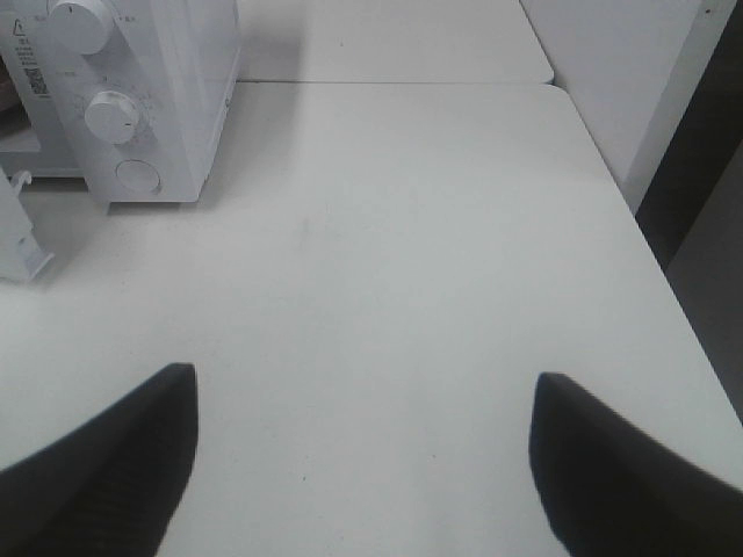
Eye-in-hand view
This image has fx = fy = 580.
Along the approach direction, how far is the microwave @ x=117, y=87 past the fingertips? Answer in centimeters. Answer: 35.6cm
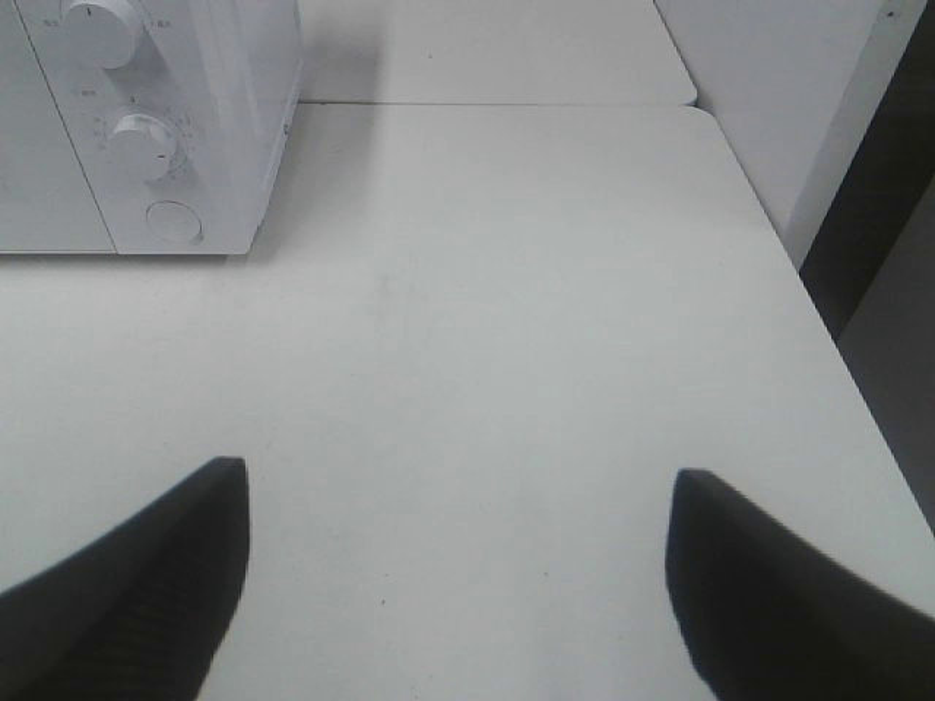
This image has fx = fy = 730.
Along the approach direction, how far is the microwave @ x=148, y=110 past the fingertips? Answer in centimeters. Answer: 35.7cm
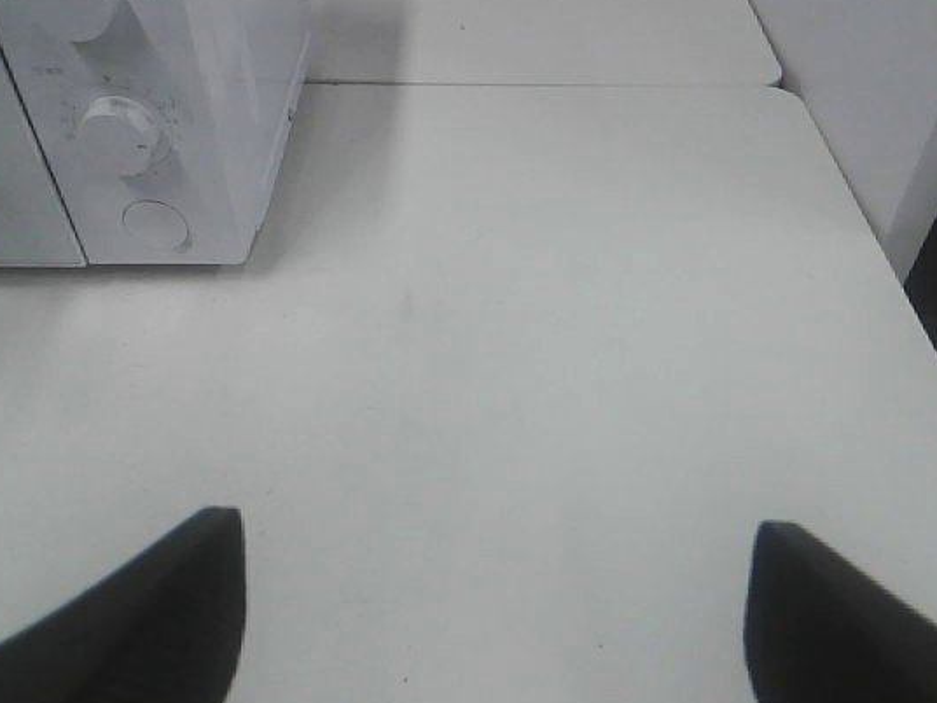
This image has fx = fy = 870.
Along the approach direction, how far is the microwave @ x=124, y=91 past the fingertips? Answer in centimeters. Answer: 35.7cm
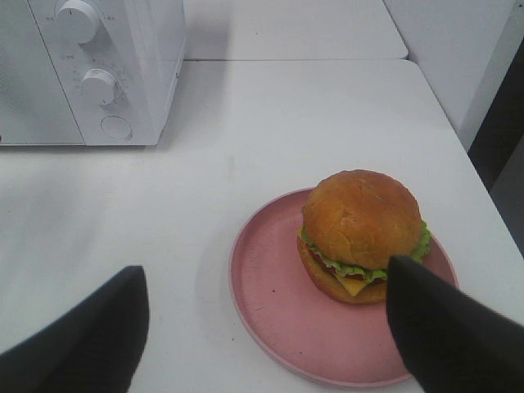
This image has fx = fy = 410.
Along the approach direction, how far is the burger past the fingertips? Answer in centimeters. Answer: 20.4cm
